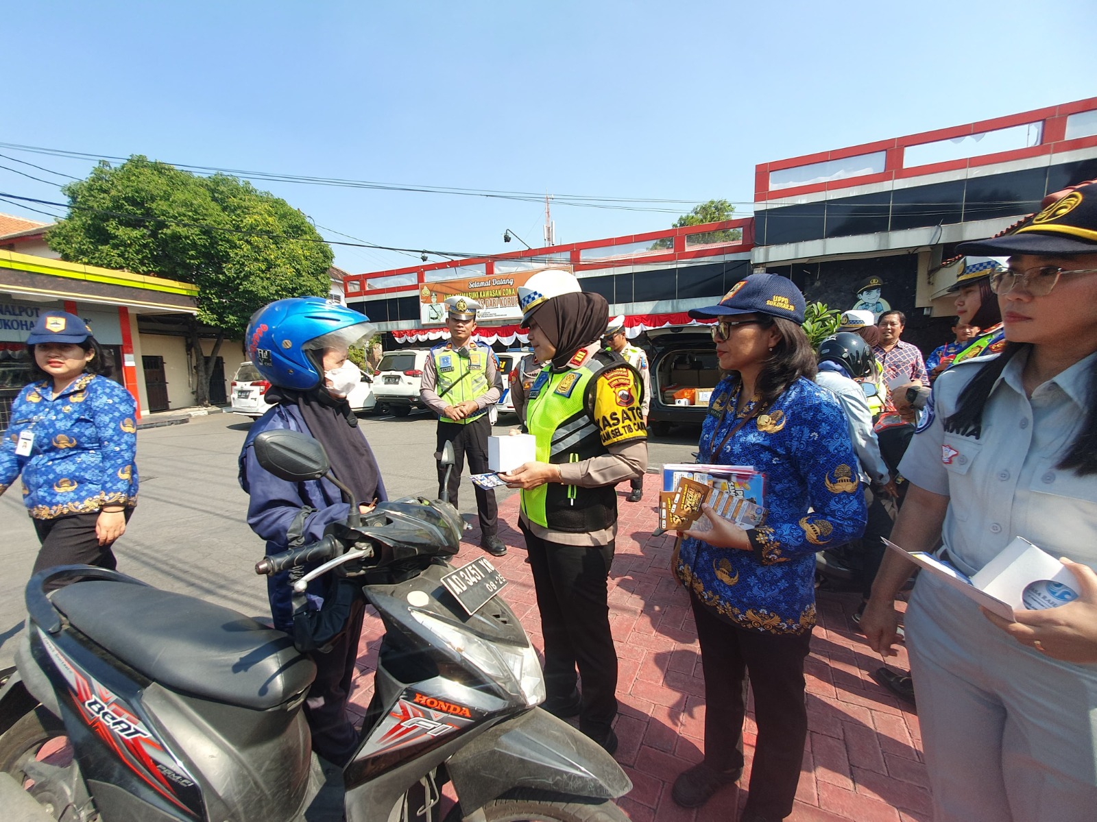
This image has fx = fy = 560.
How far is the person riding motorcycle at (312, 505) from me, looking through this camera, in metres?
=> approx. 1.49 meters
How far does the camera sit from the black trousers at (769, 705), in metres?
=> approx. 1.42 meters
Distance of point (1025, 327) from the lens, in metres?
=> approx. 1.03 meters
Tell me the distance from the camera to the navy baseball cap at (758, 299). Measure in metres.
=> approx. 1.38 meters
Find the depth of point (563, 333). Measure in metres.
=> approx. 1.71 meters
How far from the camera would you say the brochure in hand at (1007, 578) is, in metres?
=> approx. 0.95 meters
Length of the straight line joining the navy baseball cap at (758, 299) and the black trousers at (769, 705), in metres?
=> approx. 1.03 meters
